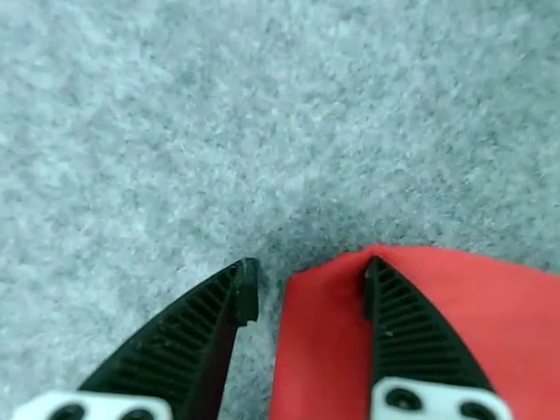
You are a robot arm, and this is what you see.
Operator: What is the depth value of point column 13, row 307?
Robot: 12.2 centimeters
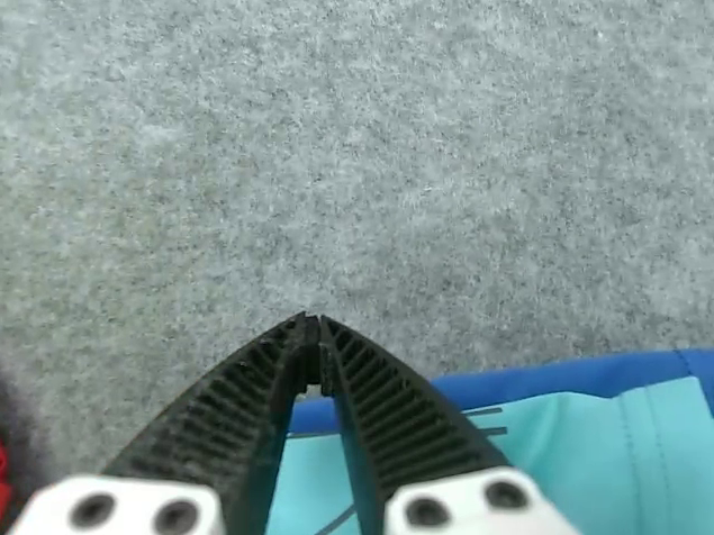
Operator: What is the depth value of point column 452, row 16?
Robot: 19.5 centimeters
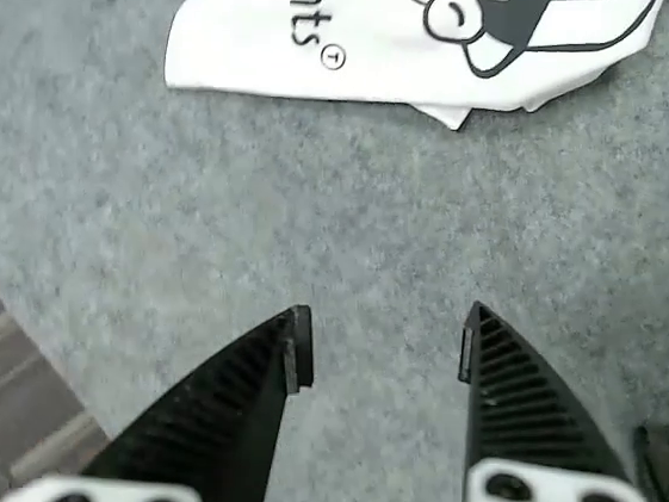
Operator: What is the depth value of point column 199, row 349?
Robot: 27.0 centimeters
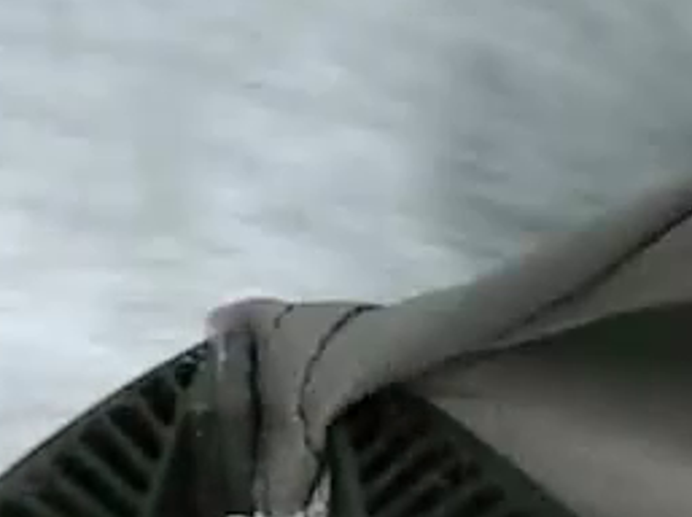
Operator: What is the depth value of point column 111, row 335?
Robot: 17.7 centimeters
